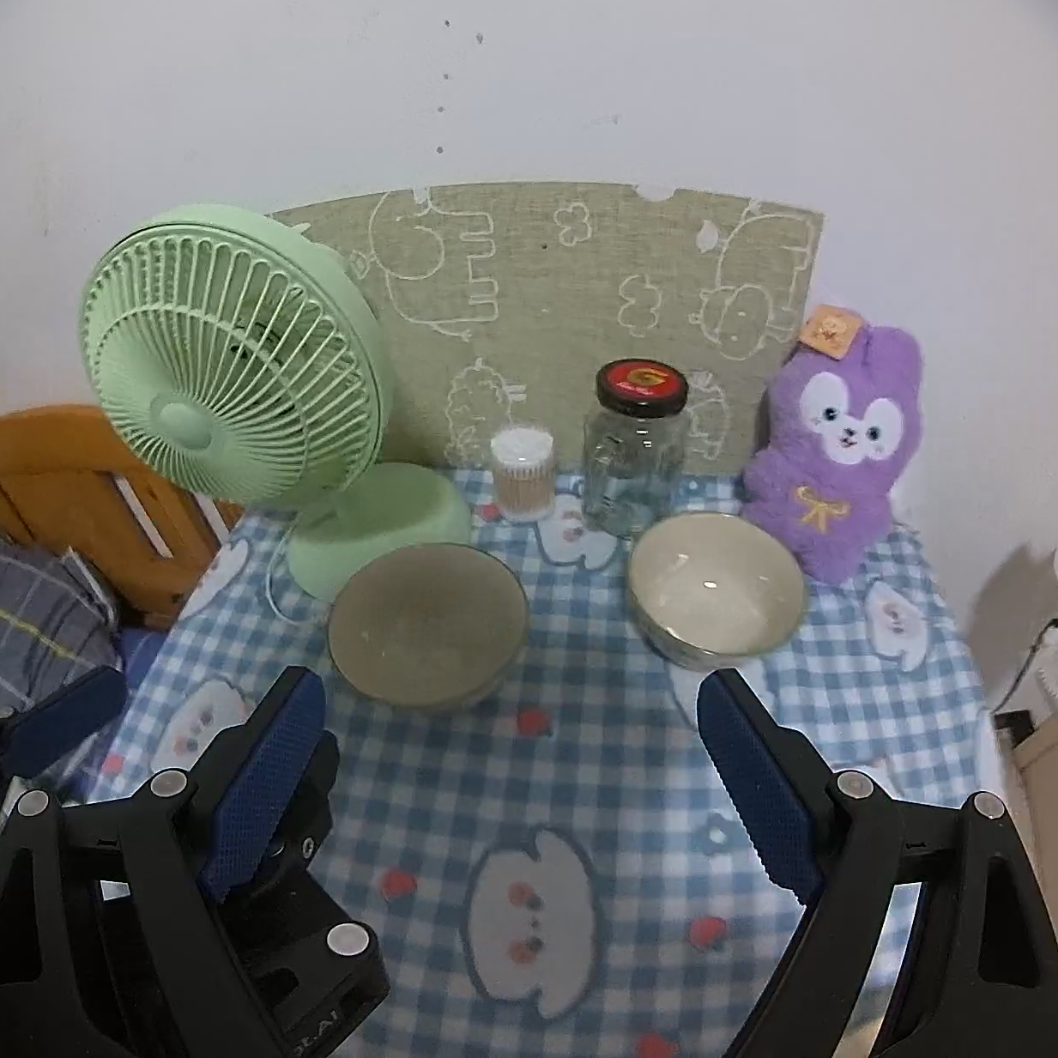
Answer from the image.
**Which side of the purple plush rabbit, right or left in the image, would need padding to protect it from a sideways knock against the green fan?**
left

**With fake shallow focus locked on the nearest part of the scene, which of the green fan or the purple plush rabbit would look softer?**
the purple plush rabbit

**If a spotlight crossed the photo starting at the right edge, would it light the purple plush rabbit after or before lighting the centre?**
before

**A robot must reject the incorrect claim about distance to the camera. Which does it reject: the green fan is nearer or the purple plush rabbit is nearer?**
the purple plush rabbit is nearer

